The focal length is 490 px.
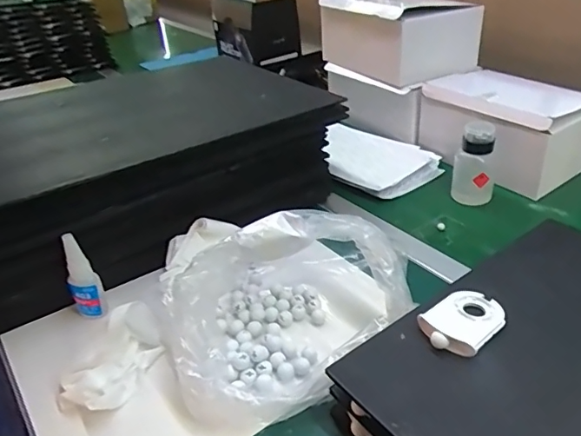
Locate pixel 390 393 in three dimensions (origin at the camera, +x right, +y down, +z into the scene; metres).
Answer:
(0.082, 0.144, 0.399)

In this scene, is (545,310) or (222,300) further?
(222,300)

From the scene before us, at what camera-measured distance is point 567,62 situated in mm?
1590

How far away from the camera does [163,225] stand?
2.019ft

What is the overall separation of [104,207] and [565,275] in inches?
19.62

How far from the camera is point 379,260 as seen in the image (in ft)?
1.601

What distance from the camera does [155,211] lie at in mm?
599

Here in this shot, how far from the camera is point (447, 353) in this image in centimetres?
42.8

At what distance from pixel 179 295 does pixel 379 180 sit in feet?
1.410

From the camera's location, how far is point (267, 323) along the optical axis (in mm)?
544

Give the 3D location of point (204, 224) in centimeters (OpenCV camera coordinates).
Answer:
(-10.9, 0.8, 64.2)

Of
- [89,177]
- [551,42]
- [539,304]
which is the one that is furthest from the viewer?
[551,42]

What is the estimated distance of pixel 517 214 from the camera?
2.360 feet

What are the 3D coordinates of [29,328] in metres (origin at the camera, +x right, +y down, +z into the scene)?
(-0.284, 0.121, 0.561)

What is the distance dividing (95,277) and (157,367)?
126mm

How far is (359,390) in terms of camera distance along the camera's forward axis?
15.91 inches

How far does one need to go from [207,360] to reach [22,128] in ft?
1.320

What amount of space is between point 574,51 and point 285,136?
135.7 centimetres

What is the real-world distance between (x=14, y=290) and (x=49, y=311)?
0.052 m

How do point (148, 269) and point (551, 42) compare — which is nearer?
point (148, 269)

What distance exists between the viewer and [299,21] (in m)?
1.271

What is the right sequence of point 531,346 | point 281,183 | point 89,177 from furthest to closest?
point 281,183 > point 89,177 > point 531,346

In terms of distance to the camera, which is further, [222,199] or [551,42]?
[551,42]
